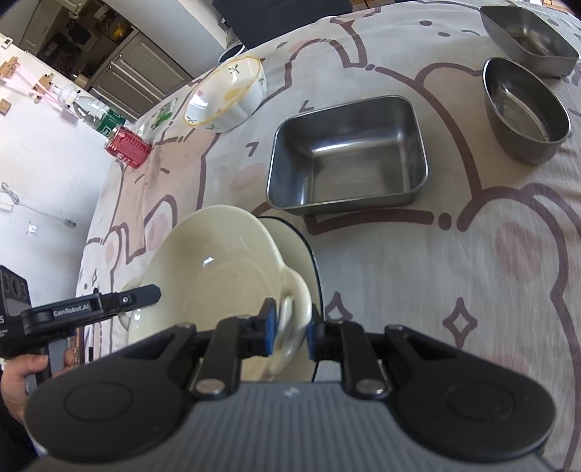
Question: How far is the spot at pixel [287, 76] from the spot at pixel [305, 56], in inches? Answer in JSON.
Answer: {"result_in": 2.0}

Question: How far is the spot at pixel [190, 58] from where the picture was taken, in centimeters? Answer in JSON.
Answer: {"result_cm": 174.1}

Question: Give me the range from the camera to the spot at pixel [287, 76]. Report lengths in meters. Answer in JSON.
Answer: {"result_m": 0.356}

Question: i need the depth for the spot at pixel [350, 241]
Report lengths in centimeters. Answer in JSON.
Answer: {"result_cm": 23.5}

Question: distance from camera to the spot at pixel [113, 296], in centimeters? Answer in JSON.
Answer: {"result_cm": 20.3}

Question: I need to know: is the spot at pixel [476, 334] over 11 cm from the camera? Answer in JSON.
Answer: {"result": true}

